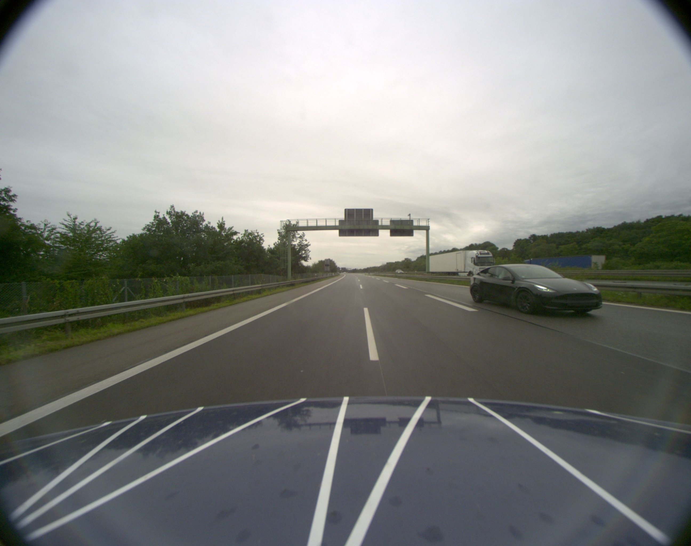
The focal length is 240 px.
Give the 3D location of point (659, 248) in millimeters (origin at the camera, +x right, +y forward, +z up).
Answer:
(63537, 49273, 5504)

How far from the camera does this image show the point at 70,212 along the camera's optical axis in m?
27.1

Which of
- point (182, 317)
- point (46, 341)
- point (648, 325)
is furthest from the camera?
point (182, 317)

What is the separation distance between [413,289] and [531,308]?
10.5m

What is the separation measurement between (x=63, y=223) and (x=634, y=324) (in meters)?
45.3

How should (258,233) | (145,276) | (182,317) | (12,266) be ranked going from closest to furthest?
(182,317) < (12,266) < (145,276) < (258,233)

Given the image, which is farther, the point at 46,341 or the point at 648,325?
the point at 46,341

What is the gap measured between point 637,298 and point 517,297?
4.62 meters

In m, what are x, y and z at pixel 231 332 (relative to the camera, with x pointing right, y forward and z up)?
(-3.36, 7.08, -1.66)

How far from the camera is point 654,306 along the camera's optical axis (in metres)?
8.30

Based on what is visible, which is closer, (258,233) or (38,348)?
(38,348)

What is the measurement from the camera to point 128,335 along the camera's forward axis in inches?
275

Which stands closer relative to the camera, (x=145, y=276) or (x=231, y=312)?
(x=231, y=312)

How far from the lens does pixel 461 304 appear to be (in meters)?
10.6

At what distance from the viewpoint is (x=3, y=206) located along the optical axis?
11151 millimetres

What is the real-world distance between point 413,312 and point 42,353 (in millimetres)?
9999

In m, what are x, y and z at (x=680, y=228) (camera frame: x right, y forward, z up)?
(66.72, 48.49, 9.39)

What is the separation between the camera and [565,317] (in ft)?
24.5

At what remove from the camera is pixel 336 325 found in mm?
7542

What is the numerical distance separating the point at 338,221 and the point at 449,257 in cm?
1861

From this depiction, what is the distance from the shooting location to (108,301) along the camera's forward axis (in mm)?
8858

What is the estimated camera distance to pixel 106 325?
878 centimetres

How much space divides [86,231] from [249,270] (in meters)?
17.1
